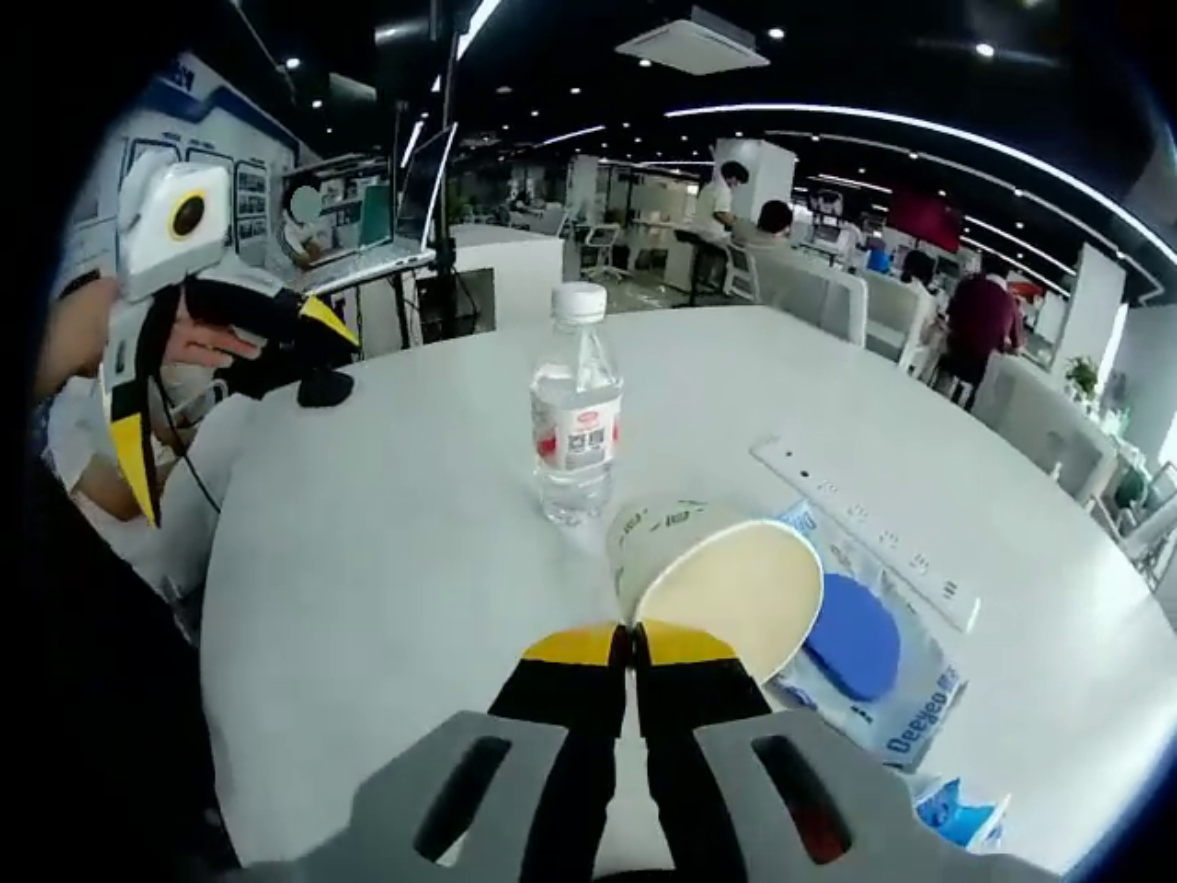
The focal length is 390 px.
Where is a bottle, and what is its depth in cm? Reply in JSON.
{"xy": [574, 381], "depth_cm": 22.8}
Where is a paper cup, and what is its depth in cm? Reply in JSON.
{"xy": [721, 571], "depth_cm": 11.7}
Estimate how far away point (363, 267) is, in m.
0.510
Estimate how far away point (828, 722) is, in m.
0.168
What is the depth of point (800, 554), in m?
0.129
